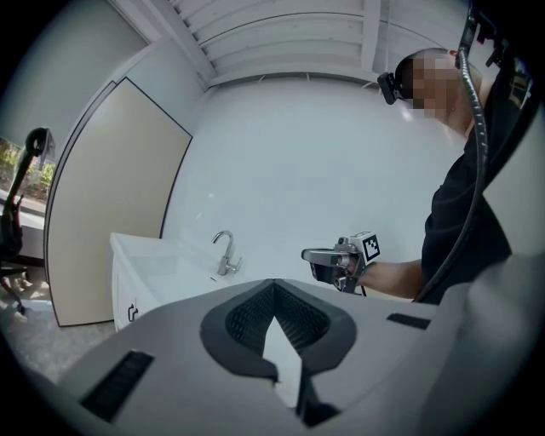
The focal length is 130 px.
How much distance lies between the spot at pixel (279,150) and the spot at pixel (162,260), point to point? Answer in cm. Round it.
102 cm

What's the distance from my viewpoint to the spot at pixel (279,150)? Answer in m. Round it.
0.85 m

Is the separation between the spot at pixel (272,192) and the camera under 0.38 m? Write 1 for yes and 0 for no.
0

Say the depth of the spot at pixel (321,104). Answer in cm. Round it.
87 cm

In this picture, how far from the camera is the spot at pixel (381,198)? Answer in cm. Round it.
63 cm

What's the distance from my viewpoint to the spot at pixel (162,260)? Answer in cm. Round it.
57 cm

